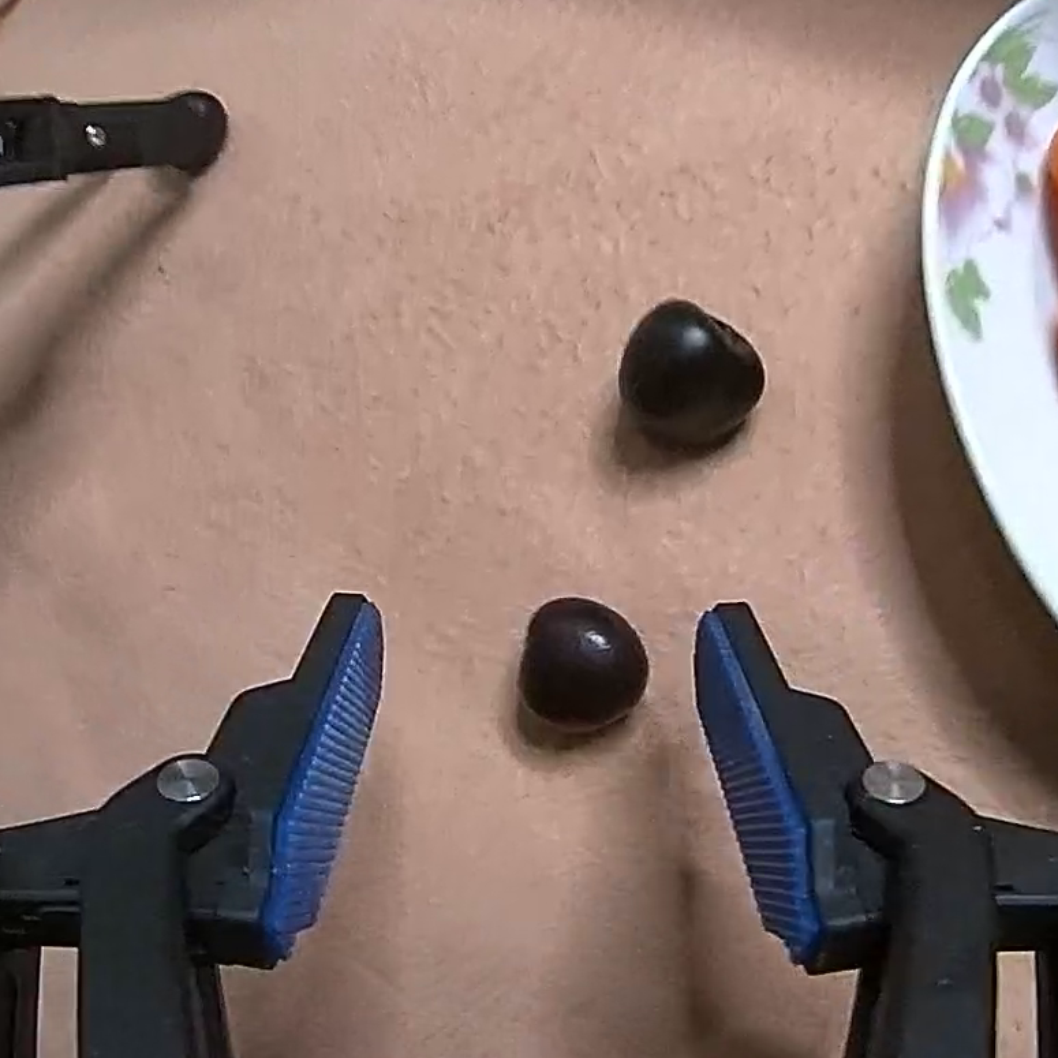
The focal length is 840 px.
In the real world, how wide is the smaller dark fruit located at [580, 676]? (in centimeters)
2.2
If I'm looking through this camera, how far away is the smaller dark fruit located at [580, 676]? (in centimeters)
13.6
